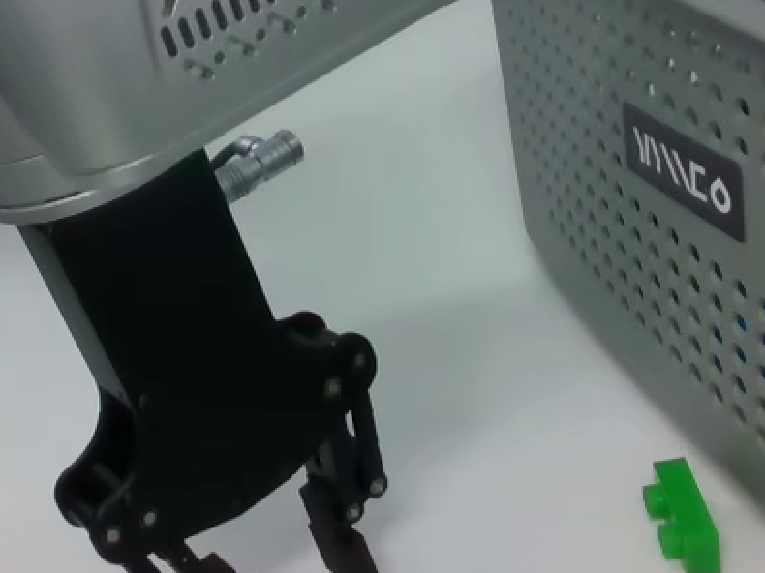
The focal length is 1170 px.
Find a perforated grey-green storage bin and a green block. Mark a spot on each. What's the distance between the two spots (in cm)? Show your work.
Perforated grey-green storage bin: pixel (696, 115), depth ~ 29.1 cm
Green block: pixel (674, 502), depth ~ 32.9 cm
Offset across the image ~ 10.4 cm
Depth offset = 32.9 - 29.1 = 3.8 cm
Total distance = sqrt(offset across the image**2 + depth offset**2) = sqrt(10.4**2 + 3.8**2) = 11.1 cm
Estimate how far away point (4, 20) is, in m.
0.21
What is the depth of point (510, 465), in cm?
37.4
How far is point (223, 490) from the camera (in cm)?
28.3
